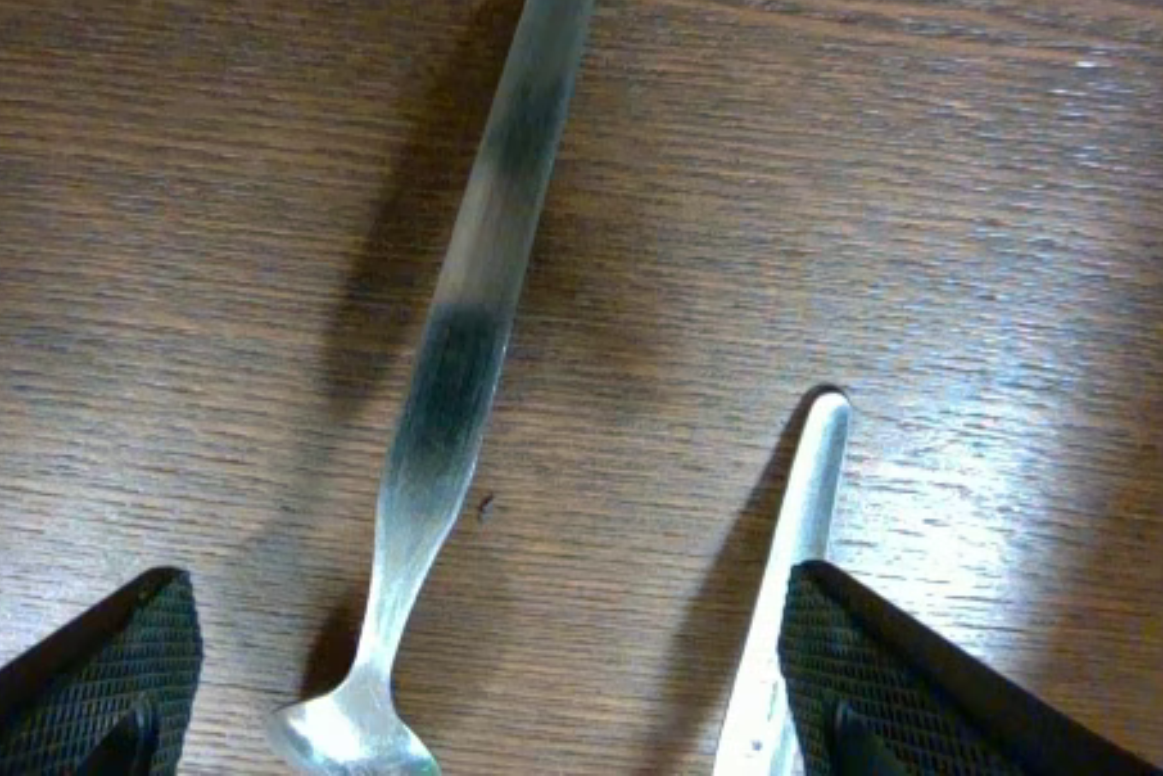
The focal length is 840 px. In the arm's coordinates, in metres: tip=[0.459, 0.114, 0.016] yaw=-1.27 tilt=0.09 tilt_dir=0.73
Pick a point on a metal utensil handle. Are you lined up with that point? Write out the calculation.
Metal utensil handle: pixel (432, 450)
Where the gripper would land: (495, 490)
Gap right in the image ~ -0.008 m
Gap up in the image ~ 0.013 m
Image right, in the arm's axes = (cos(yaw), sin(yaw)) = (cos(-1.27), sin(-1.27)) = (0.296, -0.955)
Image up, in the arm's axes = (-sin(yaw), cos(yaw)) = (0.955, 0.296)
Move = gap right * image right + gap up * image up = -0.008 * (0.296, -0.955) + 0.013 * (0.955, 0.296) = (0.010, 0.011) m
Target = tip + move = (0.459, 0.114) + (0.010, 0.011) = (0.469, 0.125) m
Length of the move = sqrt(0.010**2 + 0.011**2) = 0.015 m
Lined up (within 0.02 m)? 0.015 < 0.02, so yes
